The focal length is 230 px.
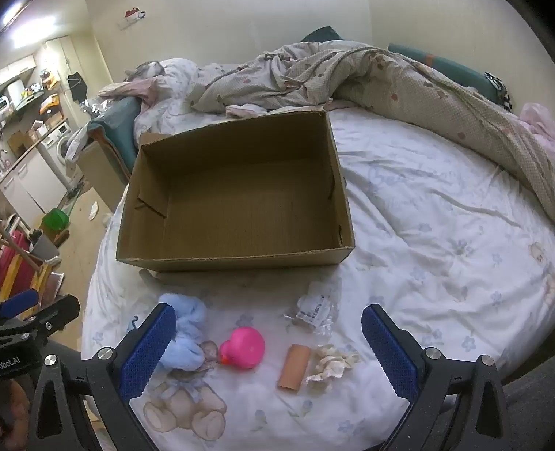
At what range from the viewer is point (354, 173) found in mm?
394

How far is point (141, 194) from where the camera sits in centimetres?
29.2

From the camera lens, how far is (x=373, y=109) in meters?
0.62

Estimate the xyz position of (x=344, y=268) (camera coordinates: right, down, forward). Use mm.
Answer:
(89, 56, 284)

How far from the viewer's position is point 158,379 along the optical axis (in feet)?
0.66

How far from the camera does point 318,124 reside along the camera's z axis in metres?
0.28

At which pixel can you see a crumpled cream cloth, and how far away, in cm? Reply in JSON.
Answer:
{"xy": [332, 362], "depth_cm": 17.2}

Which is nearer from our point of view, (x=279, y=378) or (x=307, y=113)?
(x=279, y=378)

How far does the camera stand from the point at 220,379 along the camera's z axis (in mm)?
202

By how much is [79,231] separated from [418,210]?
6.612ft

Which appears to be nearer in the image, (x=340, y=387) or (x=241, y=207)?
(x=340, y=387)

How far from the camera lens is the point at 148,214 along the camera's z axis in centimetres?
31.0

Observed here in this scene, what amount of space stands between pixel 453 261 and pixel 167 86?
2.943 ft

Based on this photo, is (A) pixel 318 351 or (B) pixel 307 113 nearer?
(A) pixel 318 351

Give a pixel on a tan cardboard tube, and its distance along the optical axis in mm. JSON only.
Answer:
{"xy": [294, 369], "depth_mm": 198}

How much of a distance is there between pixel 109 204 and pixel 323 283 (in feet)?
3.77

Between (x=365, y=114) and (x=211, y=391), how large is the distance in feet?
2.57

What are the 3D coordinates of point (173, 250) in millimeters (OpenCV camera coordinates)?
(-166, 38, 332)

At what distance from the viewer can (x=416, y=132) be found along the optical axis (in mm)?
505

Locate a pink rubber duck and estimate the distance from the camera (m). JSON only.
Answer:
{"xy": [244, 349], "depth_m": 0.199}

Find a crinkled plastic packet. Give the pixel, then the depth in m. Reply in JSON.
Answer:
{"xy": [314, 313], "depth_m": 0.238}
